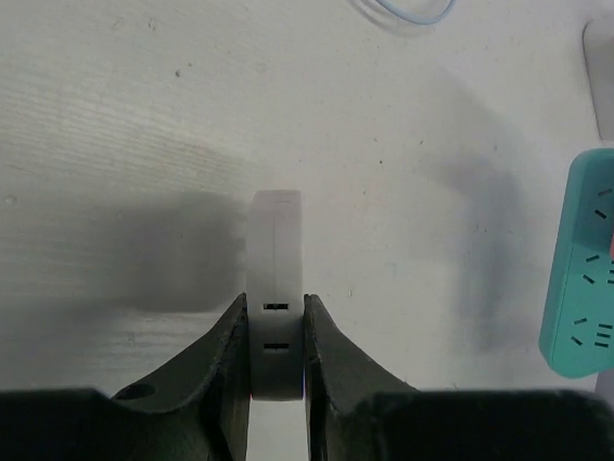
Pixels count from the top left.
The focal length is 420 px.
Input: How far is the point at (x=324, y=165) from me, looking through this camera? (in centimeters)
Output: Roughly 21.5 centimeters.
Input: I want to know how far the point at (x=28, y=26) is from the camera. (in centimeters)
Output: Roughly 12.7 centimeters.
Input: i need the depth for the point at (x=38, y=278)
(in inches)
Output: The depth is 5.4 inches.
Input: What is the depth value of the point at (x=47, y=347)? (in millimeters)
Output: Its depth is about 142 millimeters.
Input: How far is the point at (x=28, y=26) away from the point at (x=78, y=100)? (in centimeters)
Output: 2.4 centimeters or so.
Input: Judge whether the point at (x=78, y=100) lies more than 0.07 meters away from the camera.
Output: Yes.
